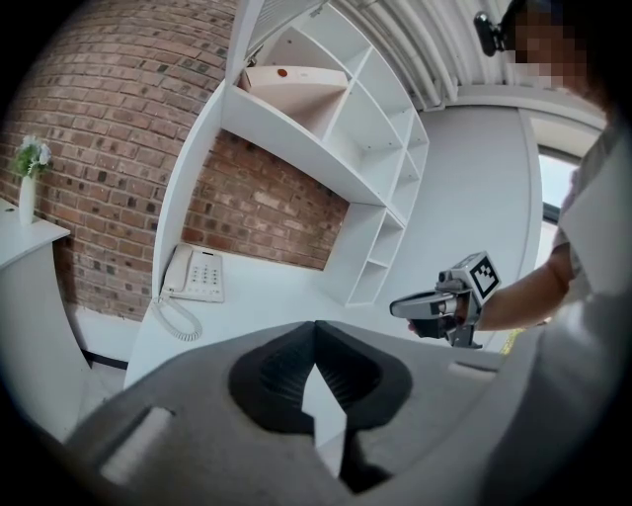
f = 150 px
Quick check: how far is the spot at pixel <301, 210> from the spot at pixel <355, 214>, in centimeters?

approximately 28.0 cm

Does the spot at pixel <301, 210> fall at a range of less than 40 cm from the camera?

no

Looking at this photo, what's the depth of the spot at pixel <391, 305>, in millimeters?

approximately 231 mm

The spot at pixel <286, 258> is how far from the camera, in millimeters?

approximately 776 mm

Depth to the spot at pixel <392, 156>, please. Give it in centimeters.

approximately 61.4 cm

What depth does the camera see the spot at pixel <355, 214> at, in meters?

approximately 0.748 m

